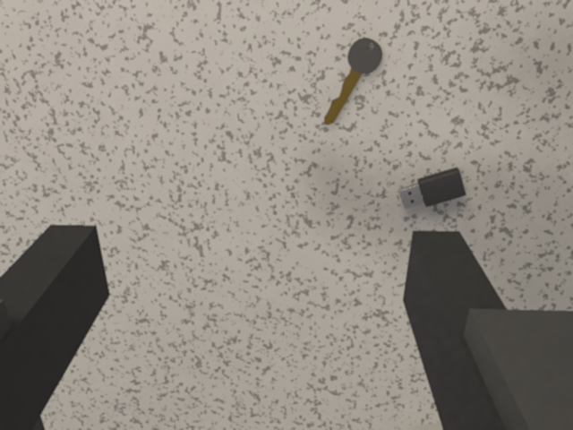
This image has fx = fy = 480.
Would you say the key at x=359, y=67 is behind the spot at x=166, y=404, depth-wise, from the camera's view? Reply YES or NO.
NO
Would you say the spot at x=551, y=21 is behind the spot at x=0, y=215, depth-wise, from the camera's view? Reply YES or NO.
NO
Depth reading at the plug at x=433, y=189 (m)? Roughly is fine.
The estimated depth of the plug at x=433, y=189 from the camera is 0.28 m.
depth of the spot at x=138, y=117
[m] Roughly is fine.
The spot at x=138, y=117 sits 0.30 m from the camera.
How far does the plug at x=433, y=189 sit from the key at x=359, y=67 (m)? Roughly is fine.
The plug at x=433, y=189 lies at a distance from the key at x=359, y=67 of about 0.08 m.
